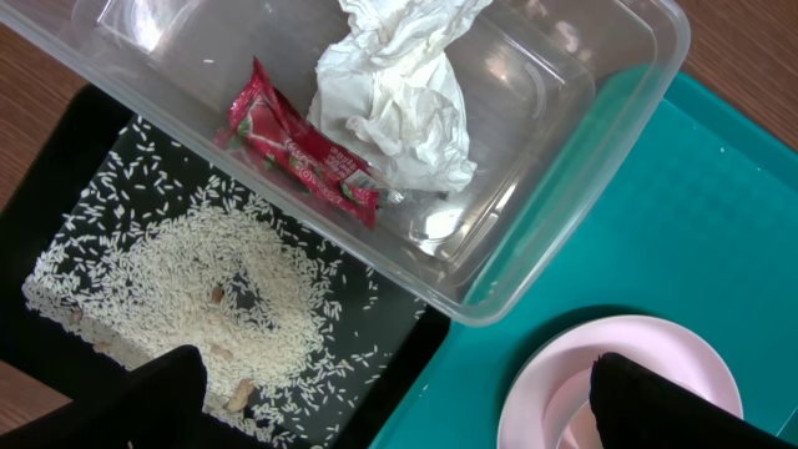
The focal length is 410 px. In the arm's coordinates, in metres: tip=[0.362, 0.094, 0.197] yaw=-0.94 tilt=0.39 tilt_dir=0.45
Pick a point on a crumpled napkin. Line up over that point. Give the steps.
Crumpled napkin: pixel (393, 106)
Spot straight below the gripper: (383, 278)
Gap right in the picture: about 0.008 m
Gap up in the picture: about 0.097 m
Picture right, in the arm's axes = (cos(yaw), sin(yaw)) = (cos(-0.94), sin(-0.94)) = (0.590, -0.808)
Picture up, in the arm's axes = (-sin(yaw), cos(yaw)) = (0.808, 0.590)
Move = gap right * picture right + gap up * picture up = 0.008 * (0.590, -0.808) + 0.097 * (0.808, 0.590) = (0.083, 0.051) m
Goal = tip + move = (0.362, 0.094) + (0.083, 0.051) = (0.445, 0.145) m
Length of the move = sqrt(0.083^2 + 0.051^2) = 0.097 m
Lined up before moving (within 0.02 m)? 0.097 >= 0.02, so no
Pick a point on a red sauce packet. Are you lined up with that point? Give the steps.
Red sauce packet: pixel (299, 142)
Spot straight below the gripper: (383, 278)
Gap right in the picture: about -0.051 m
Gap up in the picture: about 0.074 m
Picture right, in the arm's axes = (cos(yaw), sin(yaw)) = (cos(-0.94), sin(-0.94)) = (0.590, -0.808)
Picture up, in the arm's axes = (-sin(yaw), cos(yaw)) = (0.808, 0.590)
Move = gap right * picture right + gap up * picture up = -0.051 * (0.590, -0.808) + 0.074 * (0.808, 0.590) = (0.030, 0.085) m
Goal = tip + move = (0.362, 0.094) + (0.030, 0.085) = (0.392, 0.179) m
Length of the move = sqrt(0.030^2 + 0.085^2) = 0.090 m
Lined up (within 0.02 m)? 0.090 >= 0.02, so no
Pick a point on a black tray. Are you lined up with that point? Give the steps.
Black tray: pixel (62, 162)
Spot straight below the gripper: (383, 278)
Gap right in the picture: about -0.202 m
Gap up in the picture: about 0.059 m
Picture right, in the arm's axes = (cos(yaw), sin(yaw)) = (cos(-0.94), sin(-0.94)) = (0.590, -0.808)
Picture up, in the arm's axes = (-sin(yaw), cos(yaw)) = (0.808, 0.590)
Move = gap right * picture right + gap up * picture up = -0.202 * (0.590, -0.808) + 0.059 * (0.808, 0.590) = (-0.072, 0.198) m
Goal = tip + move = (0.362, 0.094) + (-0.072, 0.198) = (0.290, 0.292) m
Length of the move = sqrt((-0.072)^2 + 0.198^2) = 0.211 m
Lined up (within 0.02 m)? 0.211 >= 0.02, so no
